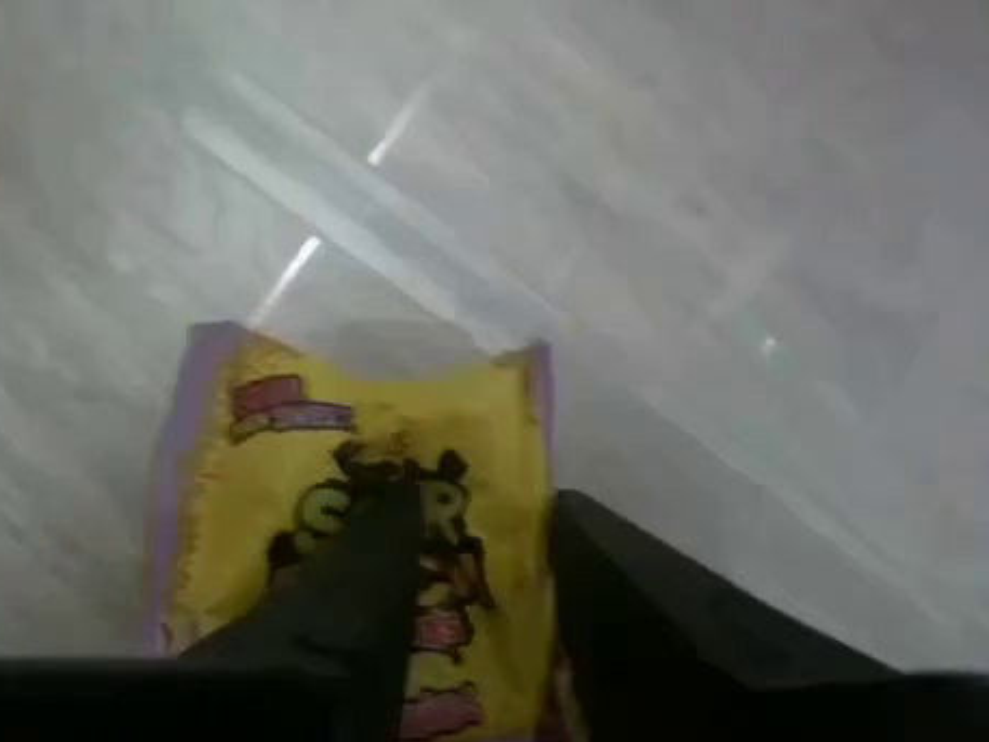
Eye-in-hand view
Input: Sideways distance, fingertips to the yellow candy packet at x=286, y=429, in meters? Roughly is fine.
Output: left by 0.03
